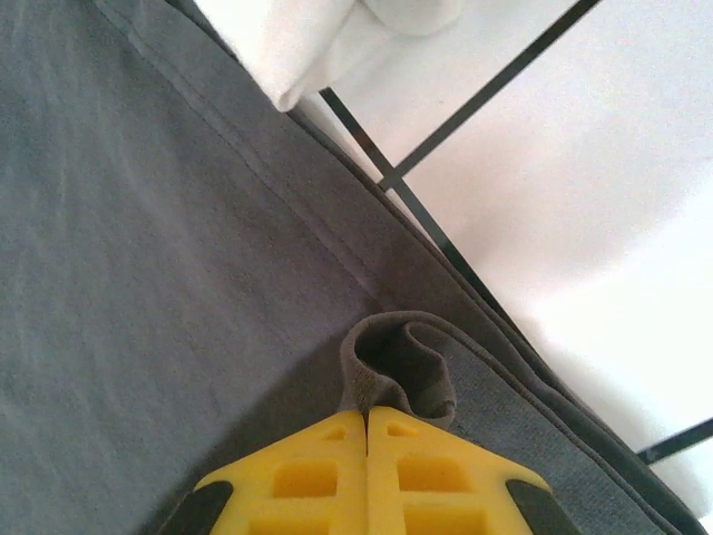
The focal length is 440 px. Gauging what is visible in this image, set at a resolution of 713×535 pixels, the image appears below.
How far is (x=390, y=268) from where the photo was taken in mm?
134

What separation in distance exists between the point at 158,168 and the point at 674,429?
0.184 meters

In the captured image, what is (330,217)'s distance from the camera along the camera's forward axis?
141 millimetres

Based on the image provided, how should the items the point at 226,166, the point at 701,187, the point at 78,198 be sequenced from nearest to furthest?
the point at 701,187 < the point at 226,166 < the point at 78,198

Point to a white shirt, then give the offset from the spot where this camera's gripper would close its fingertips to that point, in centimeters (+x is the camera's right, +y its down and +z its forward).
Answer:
(302,45), offset (-1.7, -9.6, 2.6)

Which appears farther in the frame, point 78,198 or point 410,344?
point 78,198

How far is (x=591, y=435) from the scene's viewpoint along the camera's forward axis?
0.372 ft

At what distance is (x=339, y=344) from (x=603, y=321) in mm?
76

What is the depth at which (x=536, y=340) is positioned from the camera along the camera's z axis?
0.119 m

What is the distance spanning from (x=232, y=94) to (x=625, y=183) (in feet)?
0.410

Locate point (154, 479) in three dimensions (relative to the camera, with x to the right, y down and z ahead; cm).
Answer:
(-8.5, 8.7, 18.3)

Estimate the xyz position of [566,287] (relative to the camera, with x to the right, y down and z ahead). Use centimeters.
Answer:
(5.5, 0.4, 11.5)

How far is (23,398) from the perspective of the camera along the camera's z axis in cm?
21.6

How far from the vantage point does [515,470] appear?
65 millimetres

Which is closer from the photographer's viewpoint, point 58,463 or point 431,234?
point 431,234

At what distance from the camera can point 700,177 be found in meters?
0.102

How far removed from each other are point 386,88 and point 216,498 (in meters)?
0.115

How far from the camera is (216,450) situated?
16.8 centimetres
